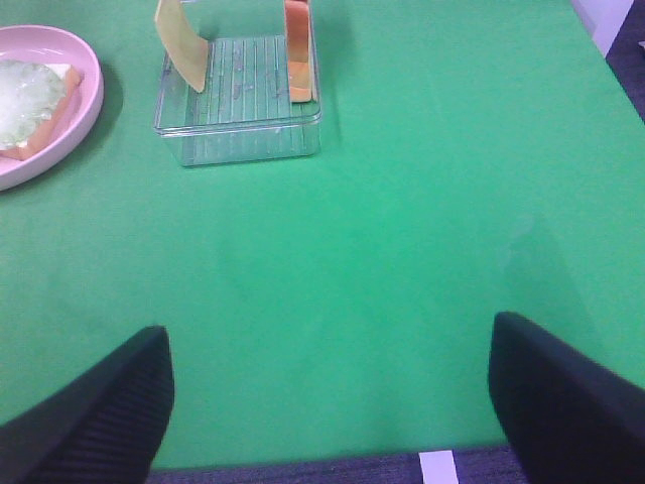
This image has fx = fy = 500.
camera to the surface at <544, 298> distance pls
35.3cm
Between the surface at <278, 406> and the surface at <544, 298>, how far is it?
19.6cm
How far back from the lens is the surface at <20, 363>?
34.6cm
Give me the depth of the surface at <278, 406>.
32.1cm
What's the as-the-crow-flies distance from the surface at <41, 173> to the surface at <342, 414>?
32.6cm
